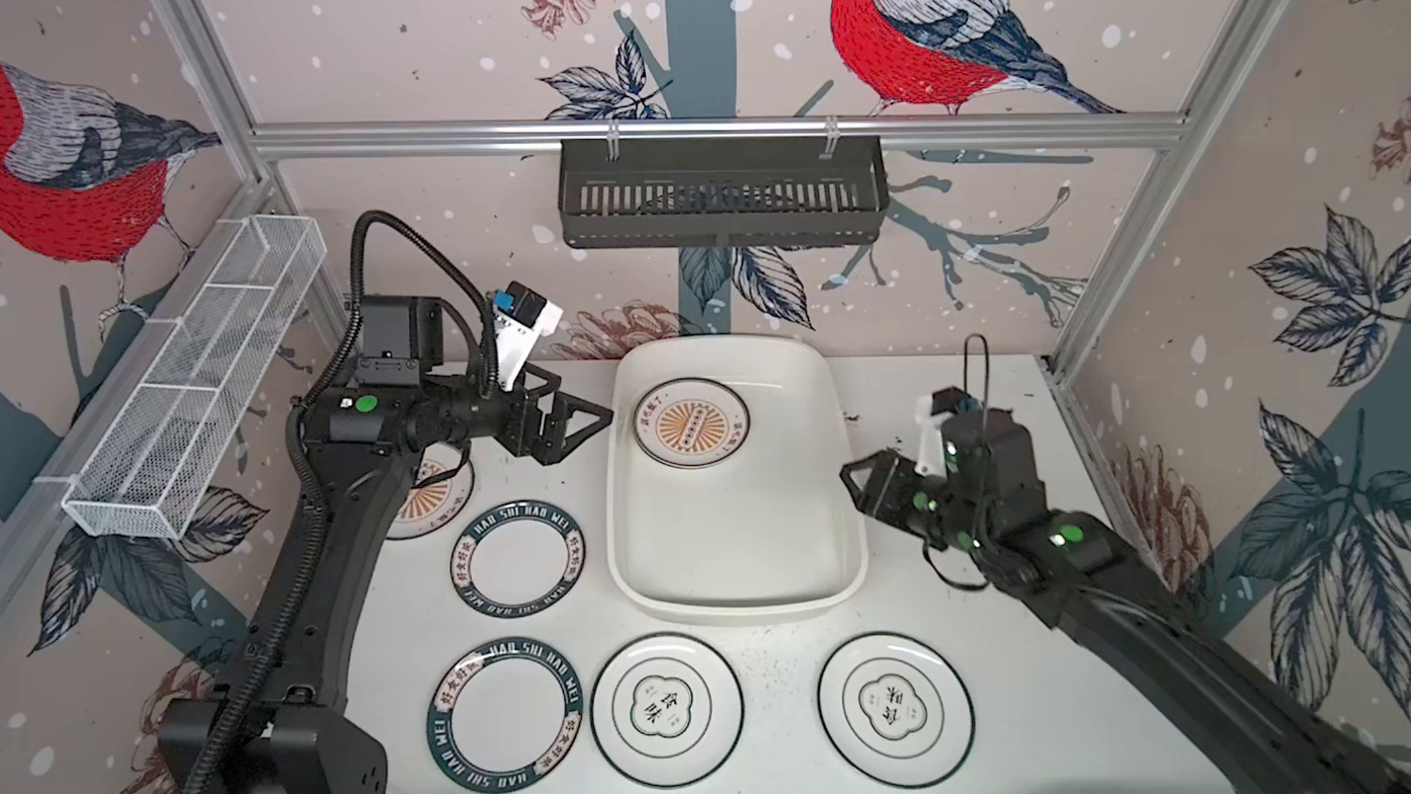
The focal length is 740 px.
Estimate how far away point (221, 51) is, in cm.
86.5
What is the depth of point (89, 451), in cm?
66.6
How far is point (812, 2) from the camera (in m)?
0.863
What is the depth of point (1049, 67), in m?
0.906
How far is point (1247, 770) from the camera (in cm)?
44.3
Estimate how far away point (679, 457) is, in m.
1.101
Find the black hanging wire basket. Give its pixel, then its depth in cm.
(616, 193), 95.6 cm
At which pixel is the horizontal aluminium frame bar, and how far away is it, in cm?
(277, 138), 93.5 cm
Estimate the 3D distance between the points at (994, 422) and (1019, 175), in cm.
58.4
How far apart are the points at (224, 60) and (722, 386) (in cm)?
77.9
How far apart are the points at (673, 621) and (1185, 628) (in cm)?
57.0
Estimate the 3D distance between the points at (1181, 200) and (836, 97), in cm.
49.4
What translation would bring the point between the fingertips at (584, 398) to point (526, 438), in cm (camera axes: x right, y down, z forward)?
-4.1, 4.0, -8.9
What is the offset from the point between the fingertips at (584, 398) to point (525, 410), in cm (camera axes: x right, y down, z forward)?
-3.9, 1.5, -10.2
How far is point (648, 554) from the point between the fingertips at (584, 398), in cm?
32.1
